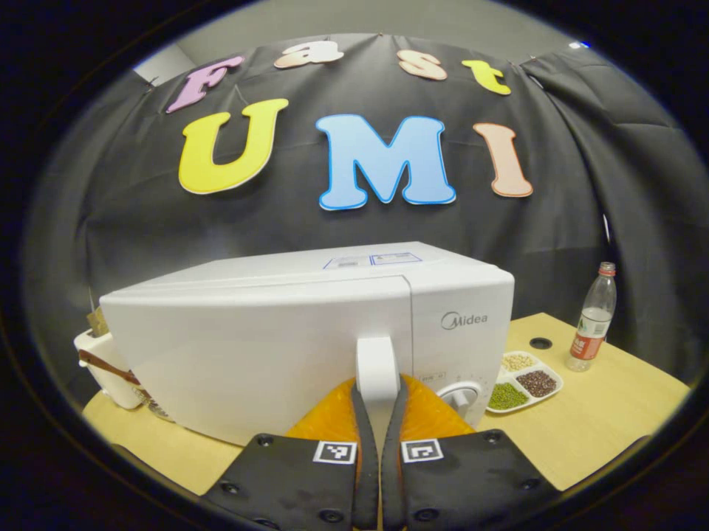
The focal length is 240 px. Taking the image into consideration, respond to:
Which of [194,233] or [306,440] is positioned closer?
[306,440]

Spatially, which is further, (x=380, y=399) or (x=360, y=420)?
(x=380, y=399)

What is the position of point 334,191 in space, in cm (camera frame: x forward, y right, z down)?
(58.6, -5.4, -21.9)

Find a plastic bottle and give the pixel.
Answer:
[590, 318]

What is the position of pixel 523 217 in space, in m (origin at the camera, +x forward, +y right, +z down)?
(0.611, 0.547, -0.182)

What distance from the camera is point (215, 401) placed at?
16.3 centimetres

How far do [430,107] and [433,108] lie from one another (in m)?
0.01

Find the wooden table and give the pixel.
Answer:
(598, 420)

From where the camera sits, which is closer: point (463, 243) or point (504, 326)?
point (504, 326)

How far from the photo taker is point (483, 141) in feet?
1.97

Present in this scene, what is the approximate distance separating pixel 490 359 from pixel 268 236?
56.9 centimetres

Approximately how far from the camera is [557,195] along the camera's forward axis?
599 millimetres

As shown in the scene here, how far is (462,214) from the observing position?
624 mm

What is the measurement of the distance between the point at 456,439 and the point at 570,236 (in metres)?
0.96

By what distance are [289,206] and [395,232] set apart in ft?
0.95

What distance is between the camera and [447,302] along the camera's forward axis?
14.4 cm

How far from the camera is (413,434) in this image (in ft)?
0.24

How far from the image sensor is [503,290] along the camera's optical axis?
14.4 cm

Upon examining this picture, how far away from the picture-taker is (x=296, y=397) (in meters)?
0.16
